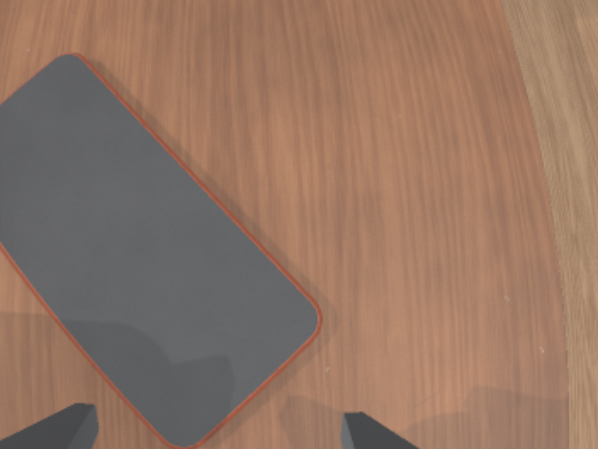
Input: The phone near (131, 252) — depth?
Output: 16.6 centimeters or so.
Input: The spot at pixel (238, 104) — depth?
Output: 19.2 centimeters or so.
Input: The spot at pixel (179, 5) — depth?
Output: 19.9 centimeters or so.
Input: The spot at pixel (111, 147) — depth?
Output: 17.3 centimeters or so.
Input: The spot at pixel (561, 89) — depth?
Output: 128.4 centimeters or so.
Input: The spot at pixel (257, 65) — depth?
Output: 19.7 centimeters or so.
